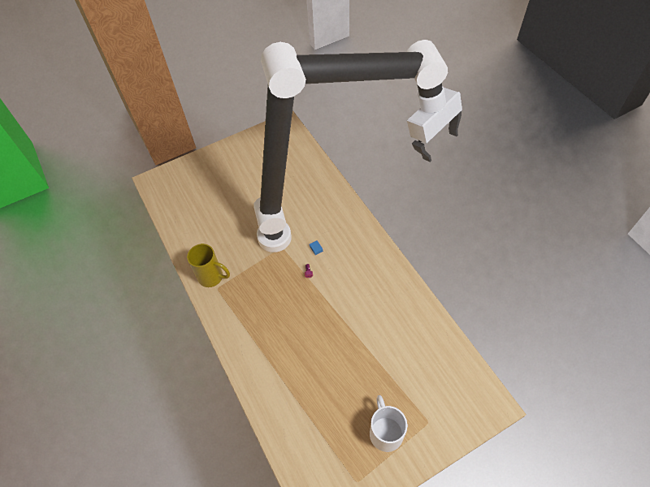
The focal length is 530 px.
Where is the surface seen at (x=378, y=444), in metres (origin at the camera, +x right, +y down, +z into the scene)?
(0.116, 0.437, 1.153)

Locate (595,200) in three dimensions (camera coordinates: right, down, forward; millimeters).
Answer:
(1216, -195, 2379)

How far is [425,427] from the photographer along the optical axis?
1.215 meters

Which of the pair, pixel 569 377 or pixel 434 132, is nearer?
pixel 434 132

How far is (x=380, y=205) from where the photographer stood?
2.403 metres

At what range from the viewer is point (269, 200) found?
1311 millimetres

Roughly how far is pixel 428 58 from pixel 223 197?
0.743 metres

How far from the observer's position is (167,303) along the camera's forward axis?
2176 mm

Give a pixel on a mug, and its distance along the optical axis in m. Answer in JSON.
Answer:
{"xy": [387, 427], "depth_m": 1.212}

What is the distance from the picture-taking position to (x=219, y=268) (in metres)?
1.409

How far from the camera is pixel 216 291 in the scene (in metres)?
1.420

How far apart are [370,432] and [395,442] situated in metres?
0.087

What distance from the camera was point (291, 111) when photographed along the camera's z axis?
1.096m

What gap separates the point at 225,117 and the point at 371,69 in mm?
1785

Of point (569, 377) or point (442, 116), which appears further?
point (569, 377)

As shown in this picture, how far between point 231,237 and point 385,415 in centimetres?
65.0

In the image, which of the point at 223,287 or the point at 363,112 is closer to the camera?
the point at 223,287

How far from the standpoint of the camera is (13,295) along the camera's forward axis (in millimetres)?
2221
